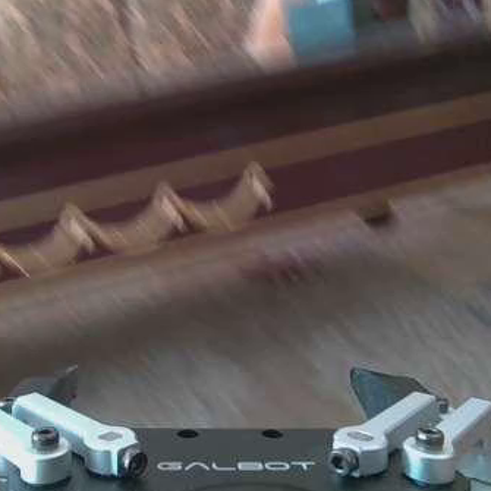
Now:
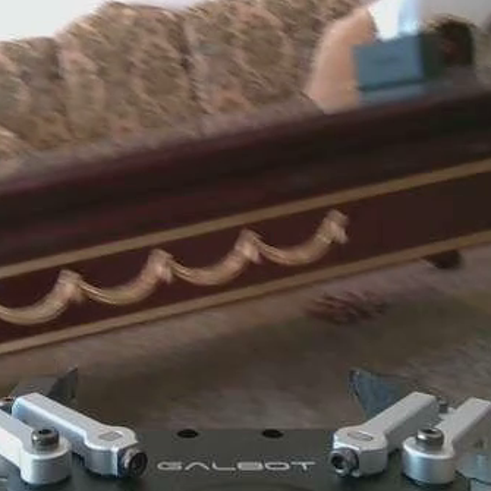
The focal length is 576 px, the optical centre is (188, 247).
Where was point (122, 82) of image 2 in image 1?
[55, 36]
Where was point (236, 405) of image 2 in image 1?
[168, 365]
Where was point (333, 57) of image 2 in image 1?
[270, 12]
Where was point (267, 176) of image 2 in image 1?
[184, 131]
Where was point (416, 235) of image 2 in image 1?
[337, 191]
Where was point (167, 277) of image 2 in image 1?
[83, 239]
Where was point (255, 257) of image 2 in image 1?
[176, 216]
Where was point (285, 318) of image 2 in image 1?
[220, 278]
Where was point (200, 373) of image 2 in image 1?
[133, 334]
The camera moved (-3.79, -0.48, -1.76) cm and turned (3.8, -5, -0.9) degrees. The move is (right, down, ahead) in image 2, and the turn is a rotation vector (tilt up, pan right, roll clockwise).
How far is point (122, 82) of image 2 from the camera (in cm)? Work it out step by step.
Same point in image 1: (55, 36)
Lens distortion: small
With the camera's turn undone = (55, 36) rotated by (-3.8, 5, 0.9) degrees = (112, 80)
Shift in x = 112 - 122 = -10 px
Pixels from centre = 112 - 188 = -76 px
Depth = (focal length × move right - pixels from centre × move ahead) / shift = (576 × (-3.79) - (-76) × (-1.76)) / (-10) = (-2183.04 - 133.76) / (-10) = -2316.8 / (-10) = 231.7 cm
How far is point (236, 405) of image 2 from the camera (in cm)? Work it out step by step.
Same point in image 1: (168, 365)
Lens distortion: small
With the camera's turn undone = (168, 365) rotated by (-3.8, 5, 0.9) degrees = (216, 406)
Shift in x = 216 - 236 = -20 px
Pixels from centre = 216 - 188 = 28 px
Depth = (focal length × move right - pixels from centre × move ahead) / shift = (576 × (-3.79) - 28 × (-1.76)) / (-20) = (-2183.04 - (-49.28)) / (-20) = -2133.76 / (-20) = 106.7 cm
